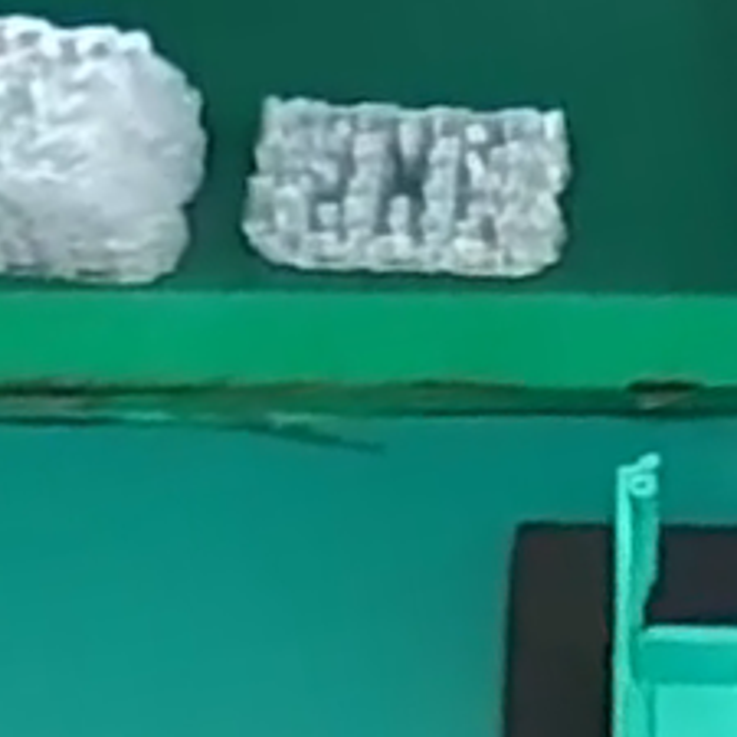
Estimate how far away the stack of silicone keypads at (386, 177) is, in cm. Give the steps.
Endpoints: (245, 183), (563, 198)
Physical size ≈ 6.9 cm
Size in pixels = √((563 − 245)² + (198 − 183)²) = 318 px
Focal length ≈ 2080 px
Depth = focal length × physical size ÷ size in pixels = 2080 × 6.9 ÷ 318 = 45.1 cm
